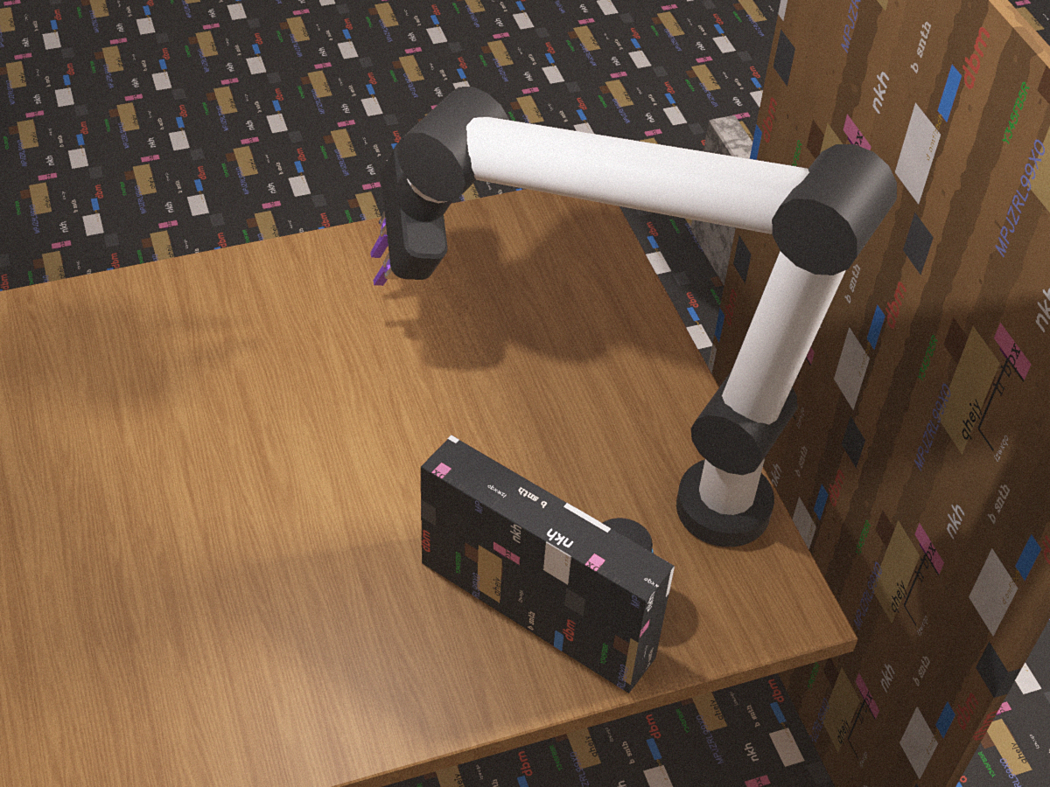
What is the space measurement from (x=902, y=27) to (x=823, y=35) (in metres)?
0.20

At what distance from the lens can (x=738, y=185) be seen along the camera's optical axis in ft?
4.66

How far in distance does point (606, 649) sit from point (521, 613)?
0.11 m

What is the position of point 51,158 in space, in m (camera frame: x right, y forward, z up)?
(-1.065, 3.424, 0.528)

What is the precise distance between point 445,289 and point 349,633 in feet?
1.77

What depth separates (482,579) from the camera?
5.469ft

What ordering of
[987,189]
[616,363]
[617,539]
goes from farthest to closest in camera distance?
1. [616,363]
2. [987,189]
3. [617,539]

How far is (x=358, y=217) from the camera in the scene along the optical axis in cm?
334.0

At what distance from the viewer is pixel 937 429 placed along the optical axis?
6.279ft

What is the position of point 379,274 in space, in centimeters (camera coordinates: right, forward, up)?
(-17.5, 183.0, 14.3)

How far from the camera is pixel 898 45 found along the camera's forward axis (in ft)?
5.92

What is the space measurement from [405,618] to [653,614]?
295mm

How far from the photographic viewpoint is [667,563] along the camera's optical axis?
152.7 centimetres

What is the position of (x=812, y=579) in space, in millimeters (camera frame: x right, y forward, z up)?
(328, 1739, -212)

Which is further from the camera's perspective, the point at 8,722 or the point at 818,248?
the point at 8,722

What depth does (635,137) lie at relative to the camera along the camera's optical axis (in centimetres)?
355.8

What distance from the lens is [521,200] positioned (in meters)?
2.14

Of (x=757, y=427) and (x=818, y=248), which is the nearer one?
(x=818, y=248)

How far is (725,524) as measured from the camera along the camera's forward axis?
1741 millimetres

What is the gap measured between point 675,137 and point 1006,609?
76.12 inches

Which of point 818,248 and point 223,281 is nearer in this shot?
point 818,248

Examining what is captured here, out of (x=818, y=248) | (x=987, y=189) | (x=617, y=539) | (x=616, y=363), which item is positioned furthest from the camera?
(x=616, y=363)

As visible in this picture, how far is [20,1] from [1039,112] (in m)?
2.95
